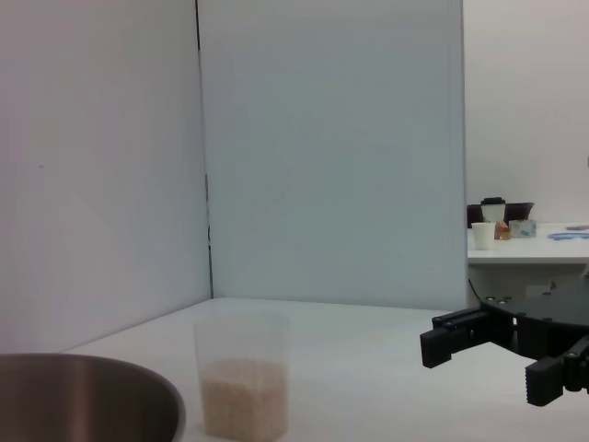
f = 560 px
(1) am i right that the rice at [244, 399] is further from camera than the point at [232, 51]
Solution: nope
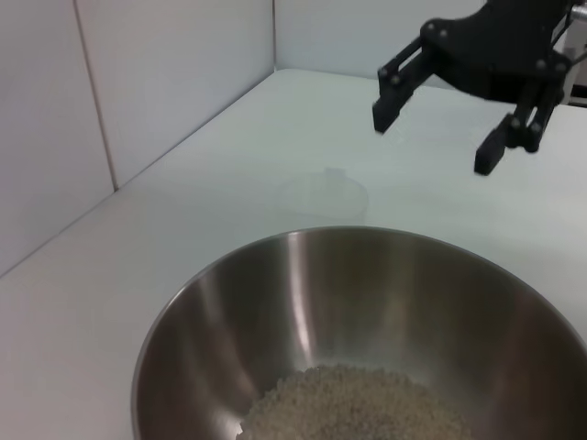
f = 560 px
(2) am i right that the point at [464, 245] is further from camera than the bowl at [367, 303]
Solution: yep
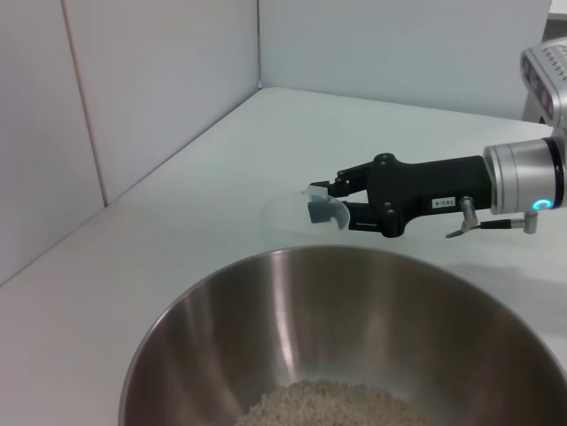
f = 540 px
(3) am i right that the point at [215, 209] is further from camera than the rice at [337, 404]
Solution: yep
